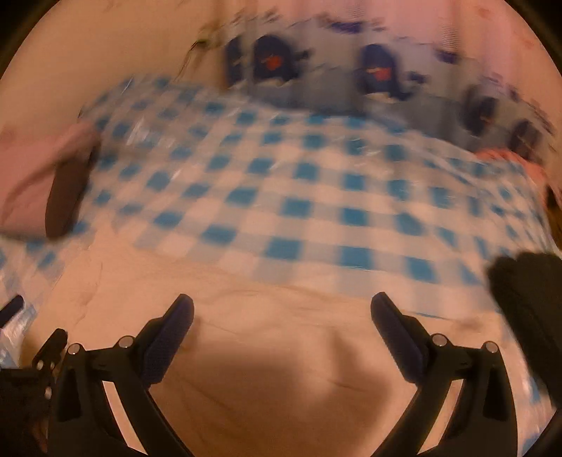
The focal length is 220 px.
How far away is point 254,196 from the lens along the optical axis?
0.421 meters

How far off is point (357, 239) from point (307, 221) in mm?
93

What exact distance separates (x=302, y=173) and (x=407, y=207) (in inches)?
9.55

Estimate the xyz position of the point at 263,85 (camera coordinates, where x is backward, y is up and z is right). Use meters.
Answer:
(-0.689, 0.578, -0.070)

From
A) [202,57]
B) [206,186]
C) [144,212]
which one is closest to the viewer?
[144,212]

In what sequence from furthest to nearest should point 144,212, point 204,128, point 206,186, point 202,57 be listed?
point 202,57
point 204,128
point 206,186
point 144,212

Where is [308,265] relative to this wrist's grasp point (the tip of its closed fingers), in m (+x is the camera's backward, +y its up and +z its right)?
(-0.167, -0.003, 0.035)

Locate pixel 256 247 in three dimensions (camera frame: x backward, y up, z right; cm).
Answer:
(-32.7, -1.7, -3.9)

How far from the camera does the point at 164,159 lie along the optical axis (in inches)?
18.66

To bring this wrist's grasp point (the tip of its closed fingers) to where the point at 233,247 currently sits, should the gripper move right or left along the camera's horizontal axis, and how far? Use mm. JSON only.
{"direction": "left", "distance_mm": 75}

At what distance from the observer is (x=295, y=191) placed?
43.6 centimetres

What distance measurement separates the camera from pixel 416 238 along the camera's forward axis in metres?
0.337

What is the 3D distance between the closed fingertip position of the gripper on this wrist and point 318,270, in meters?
0.164

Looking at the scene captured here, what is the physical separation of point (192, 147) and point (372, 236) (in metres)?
0.486

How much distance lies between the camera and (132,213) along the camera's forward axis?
14.18 inches

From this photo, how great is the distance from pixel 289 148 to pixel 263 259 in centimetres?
33.2

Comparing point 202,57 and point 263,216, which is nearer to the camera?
point 263,216

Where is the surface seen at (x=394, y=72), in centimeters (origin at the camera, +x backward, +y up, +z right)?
(-51.3, 56.3, 38.8)

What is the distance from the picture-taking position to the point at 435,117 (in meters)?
0.588

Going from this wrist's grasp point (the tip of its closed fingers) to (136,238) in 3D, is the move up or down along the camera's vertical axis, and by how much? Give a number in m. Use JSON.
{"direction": "up", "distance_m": 0.033}

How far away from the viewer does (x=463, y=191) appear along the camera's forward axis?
15.55 inches

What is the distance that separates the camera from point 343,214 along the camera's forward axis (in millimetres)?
393

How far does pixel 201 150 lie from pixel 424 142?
2.169 ft

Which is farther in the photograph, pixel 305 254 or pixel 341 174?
pixel 341 174

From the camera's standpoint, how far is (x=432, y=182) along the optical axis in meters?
0.421

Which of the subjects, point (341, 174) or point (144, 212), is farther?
point (341, 174)

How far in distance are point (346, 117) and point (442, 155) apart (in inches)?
12.92
